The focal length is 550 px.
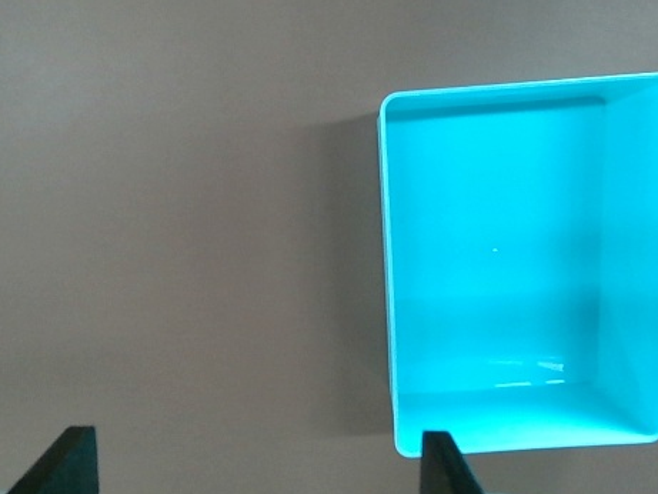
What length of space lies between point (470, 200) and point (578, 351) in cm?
20.4

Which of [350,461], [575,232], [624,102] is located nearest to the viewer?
[624,102]

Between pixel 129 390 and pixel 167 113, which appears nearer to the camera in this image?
pixel 167 113

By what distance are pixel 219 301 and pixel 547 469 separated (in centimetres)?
40.5

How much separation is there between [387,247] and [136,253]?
0.257 metres

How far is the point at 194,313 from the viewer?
0.573 m

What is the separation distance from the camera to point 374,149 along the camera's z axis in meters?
0.545

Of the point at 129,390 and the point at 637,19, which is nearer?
the point at 637,19

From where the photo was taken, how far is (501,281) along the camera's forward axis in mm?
579

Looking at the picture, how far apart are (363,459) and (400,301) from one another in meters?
0.184

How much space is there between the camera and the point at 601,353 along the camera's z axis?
0.597 m

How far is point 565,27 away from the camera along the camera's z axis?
20.80 inches

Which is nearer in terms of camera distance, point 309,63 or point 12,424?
point 309,63

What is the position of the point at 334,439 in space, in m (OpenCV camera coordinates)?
(0.006, 0.210, 0.608)

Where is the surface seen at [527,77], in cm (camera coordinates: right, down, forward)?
(19.1, -16.3, 53.8)

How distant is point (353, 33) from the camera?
0.522 m

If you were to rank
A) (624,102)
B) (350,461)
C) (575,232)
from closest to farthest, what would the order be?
(624,102), (575,232), (350,461)

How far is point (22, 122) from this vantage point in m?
0.527

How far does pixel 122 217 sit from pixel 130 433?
0.240 meters

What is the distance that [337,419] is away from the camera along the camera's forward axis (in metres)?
0.603

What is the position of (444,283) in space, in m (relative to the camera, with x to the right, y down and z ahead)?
(0.119, 0.037, 0.577)

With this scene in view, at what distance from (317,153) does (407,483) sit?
1.234 feet

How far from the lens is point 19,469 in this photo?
23.74 inches
